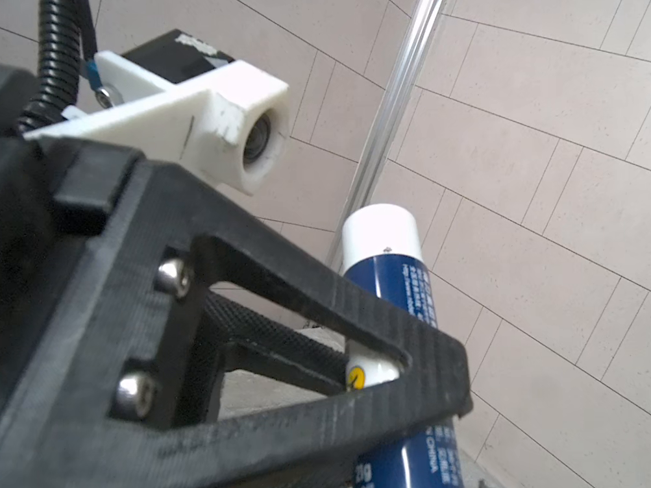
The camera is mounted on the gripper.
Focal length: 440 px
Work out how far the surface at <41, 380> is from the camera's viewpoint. 2.8 inches
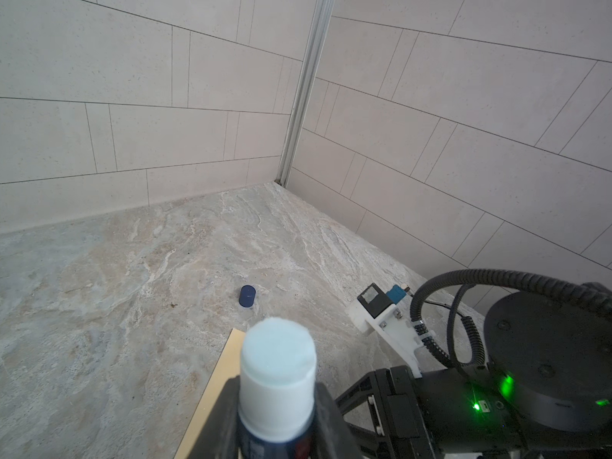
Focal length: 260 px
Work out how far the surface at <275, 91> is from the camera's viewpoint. 28.7 inches
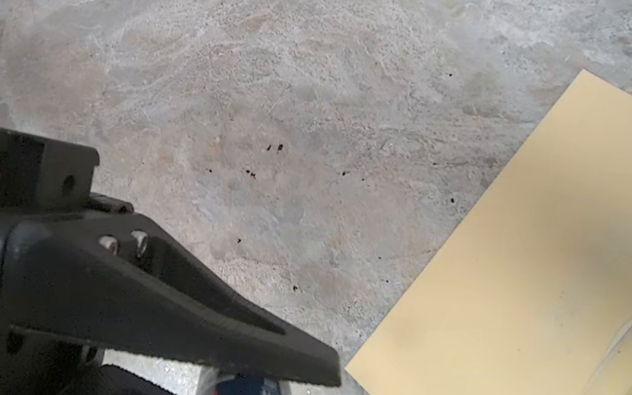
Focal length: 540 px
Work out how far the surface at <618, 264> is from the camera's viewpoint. 12.3 inches
